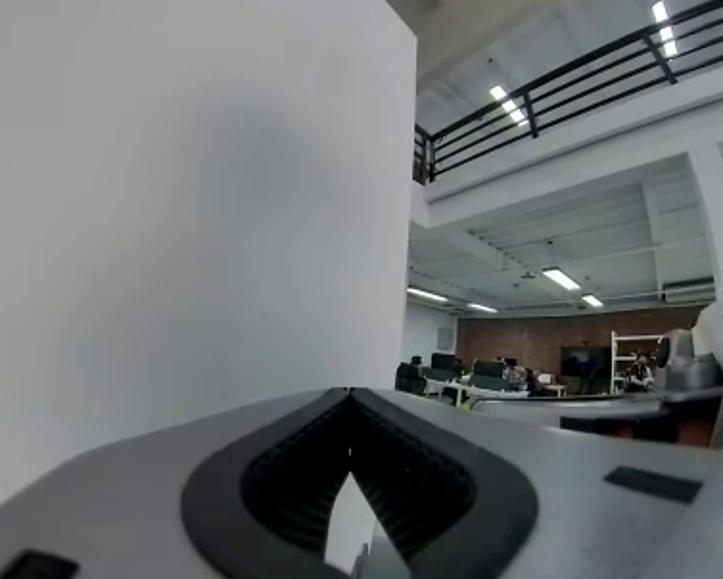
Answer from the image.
If I'm looking through this camera, how far away is the spot at (163, 186)?
Answer:
Judging by eye, the spot at (163, 186) is 1.0 ft from the camera.
Is the spot at (499, 313) out past 15 ft from the camera?
Answer:
yes
How far apart are the spot at (313, 344) and the spot at (489, 165) in real space, point to point?
Answer:
The spot at (313, 344) and the spot at (489, 165) are 8.8 ft apart.
So how far away from us is the spot at (94, 365) in this picture?
Answer:
From where the picture was taken, the spot at (94, 365) is about 0.8 ft away.
From the camera's point of view, is the spot at (489, 165) more than 10 ft away?
Answer:
no
